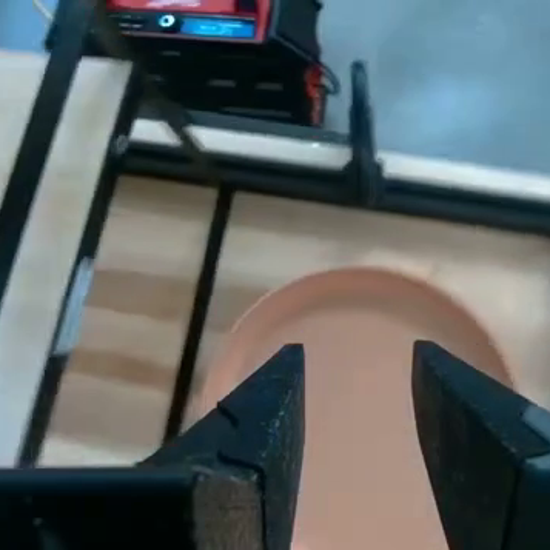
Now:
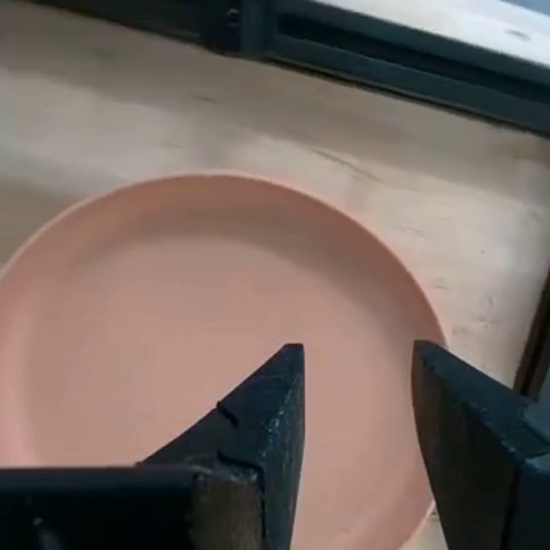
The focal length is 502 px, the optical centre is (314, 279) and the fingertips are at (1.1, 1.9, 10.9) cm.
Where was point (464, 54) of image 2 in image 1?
[490, 194]
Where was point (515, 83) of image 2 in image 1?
[523, 206]
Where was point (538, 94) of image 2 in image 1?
[538, 212]
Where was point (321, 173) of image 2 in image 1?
[412, 267]
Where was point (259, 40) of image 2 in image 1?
[375, 199]
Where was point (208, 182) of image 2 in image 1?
[343, 273]
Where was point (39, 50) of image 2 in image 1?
[253, 215]
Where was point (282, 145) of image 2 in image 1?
[388, 253]
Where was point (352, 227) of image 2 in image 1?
[434, 296]
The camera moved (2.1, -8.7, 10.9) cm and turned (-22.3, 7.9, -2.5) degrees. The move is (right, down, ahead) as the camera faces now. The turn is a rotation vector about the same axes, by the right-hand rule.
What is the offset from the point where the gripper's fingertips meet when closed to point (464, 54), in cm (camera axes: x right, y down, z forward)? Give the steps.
Same point in image 1: (490, 194)
Lens distortion: small
Corrected for the turn = (490, 194) rotated by (22.3, -7.9, 2.5) degrees = (444, -17)
Shift in y = -17 - 54 = -71 px
Pixels from centre = -17 - 279 = -296 px
Depth = (focal length * move down - pixels from centre * move ahead) / shift = (502 * (-8.7) - (-296) * 10.9) / (-71) = (-4367.4 - (-3226.4)) / (-71) = -1141 / (-71) = 16.1 cm
Right of the camera = (x - centre x) * depth / focal length = (464 - 314) * 16.1 / 502 = 4.8 cm
Down from the camera = (y - centre y) * depth / focal length = (54 - 279) * 16.1 / 502 = -7.2 cm
Offset = (right, down, depth) - fingertips = (4.8, -7.2, 16.1) - (1.1, 1.9, 10.9) = (3.7, -9.1, 5.2) cm
Would the fingertips close on that exact spot? no
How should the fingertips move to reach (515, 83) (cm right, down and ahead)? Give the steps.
Same point in image 1: (523, 206)
Lens distortion: small
Corrected for the turn = (523, 206) rotated by (22.3, -7.9, 2.5) degrees = (476, 2)
Shift in y = 2 - 83 = -81 px
Pixels from centre = 2 - 279 = -277 px
Depth = (focal length * move down - pixels from centre * move ahead) / shift = (502 * (-8.7) - (-277) * 10.9) / (-81) = (-4367.4 - (-3019.3)) / (-81) = -1348.1 / (-81) = 16.6 cm
Right of the camera = (x - centre x) * depth / focal length = (515 - 314) * 16.6 / 502 = 6.6 cm
Down from the camera = (y - centre y) * depth / focal length = (83 - 279) * 16.6 / 502 = -6.5 cm
Offset = (right, down, depth) - fingertips = (6.6, -6.5, 16.6) - (1.1, 1.9, 10.9) = (5.5, -8.4, 5.7) cm
Would the fingertips close on that exact spot? no
